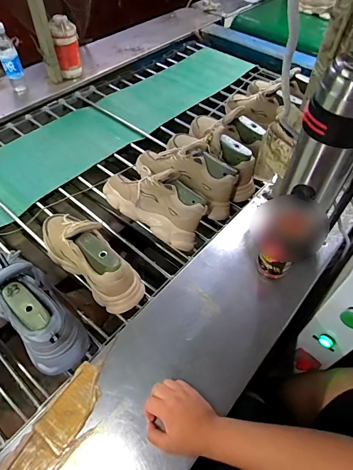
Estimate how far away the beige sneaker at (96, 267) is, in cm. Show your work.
Opposite edges: (48, 217), (139, 303)
Actual size across the line of sight ≈ 26.6 cm
Apparent size = sqrt((139 - 48)^2 + (303 - 217)^2) = 125 px
Focal length ≈ 320 px
Depth = focal length * actual size / apparent size = 320 * 26.6 / 125 = 68.1 cm
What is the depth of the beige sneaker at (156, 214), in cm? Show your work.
Opposite edges: (104, 183), (194, 245)
Actual size across the line of sight ≈ 27.9 cm
Apparent size = sqrt((194 - 104)^2 + (245 - 183)^2) = 109 px
Depth = focal length * actual size / apparent size = 320 * 27.9 / 109 = 81.9 cm
